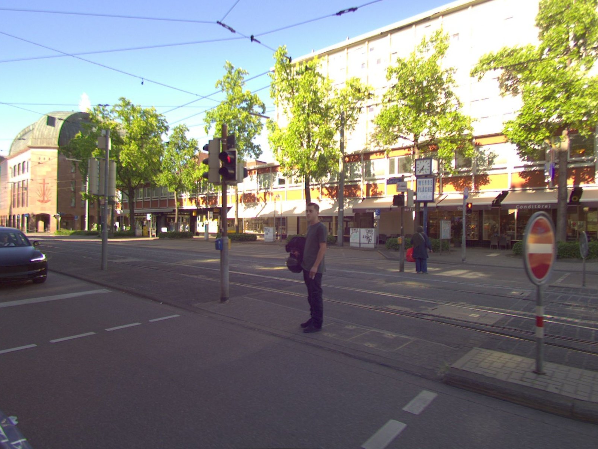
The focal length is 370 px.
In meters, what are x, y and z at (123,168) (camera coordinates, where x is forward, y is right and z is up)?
(47.26, -22.72, 7.06)

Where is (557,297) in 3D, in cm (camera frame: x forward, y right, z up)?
(817, 548, -150)

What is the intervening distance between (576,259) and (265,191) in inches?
1121

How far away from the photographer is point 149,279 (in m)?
9.44

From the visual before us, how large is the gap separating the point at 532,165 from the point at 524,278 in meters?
21.5

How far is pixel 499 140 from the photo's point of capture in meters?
25.9

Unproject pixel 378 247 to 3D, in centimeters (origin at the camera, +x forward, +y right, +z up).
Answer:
(2771, 580, -168)

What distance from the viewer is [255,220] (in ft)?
146

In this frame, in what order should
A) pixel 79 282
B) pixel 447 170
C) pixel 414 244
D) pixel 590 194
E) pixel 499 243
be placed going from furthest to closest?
pixel 447 170 → pixel 499 243 → pixel 590 194 → pixel 414 244 → pixel 79 282

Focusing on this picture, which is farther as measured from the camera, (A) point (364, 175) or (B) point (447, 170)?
(A) point (364, 175)

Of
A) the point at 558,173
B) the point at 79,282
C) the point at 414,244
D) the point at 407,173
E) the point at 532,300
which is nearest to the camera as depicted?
the point at 532,300

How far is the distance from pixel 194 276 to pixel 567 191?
1991 centimetres

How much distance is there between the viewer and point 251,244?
1326 inches

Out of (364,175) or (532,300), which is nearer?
(532,300)

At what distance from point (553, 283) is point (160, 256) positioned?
14.9 m

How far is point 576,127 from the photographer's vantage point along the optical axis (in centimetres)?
2065

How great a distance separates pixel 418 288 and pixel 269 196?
3206 cm

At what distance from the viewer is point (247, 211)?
41454mm

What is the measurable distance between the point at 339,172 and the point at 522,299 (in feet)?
73.4

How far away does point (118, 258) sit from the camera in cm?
1537

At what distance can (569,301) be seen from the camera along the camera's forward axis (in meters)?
7.85

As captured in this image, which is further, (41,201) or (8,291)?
(41,201)

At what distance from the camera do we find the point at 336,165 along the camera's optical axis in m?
30.1
